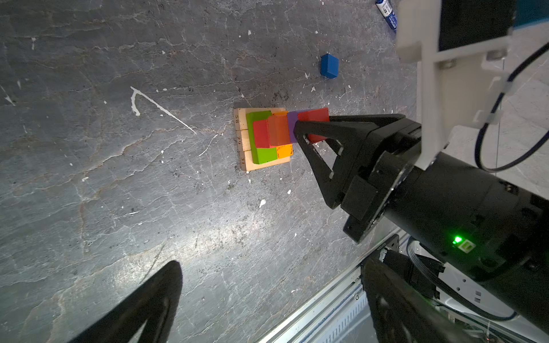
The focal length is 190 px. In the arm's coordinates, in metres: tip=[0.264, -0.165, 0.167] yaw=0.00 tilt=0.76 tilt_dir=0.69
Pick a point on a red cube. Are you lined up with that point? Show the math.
Red cube: at (314, 115)
Where the gripper would land if it went straight down: (191, 208)
Error right in the picture ≈ 0.087 m
Error up in the picture ≈ 0.092 m
Picture right, in the arm's axes = (cos(yaw), sin(yaw)) = (cos(0.00), sin(0.00)) = (1.000, 0.000)
Picture up, in the arm's axes = (-sin(yaw), cos(yaw)) = (0.000, 1.000)
Move = error right * picture right + error up * picture up = 0.087 * (1.000, 0.000) + 0.092 * (0.000, 1.000) = (0.087, 0.092) m
Target = tip + move = (0.264, -0.165) + (0.087, 0.092) = (0.351, -0.073) m
Distance to move = sqrt(0.087^2 + 0.092^2) = 0.127 m
Lined up (within 0.02 m)? 0.127 >= 0.02, so no
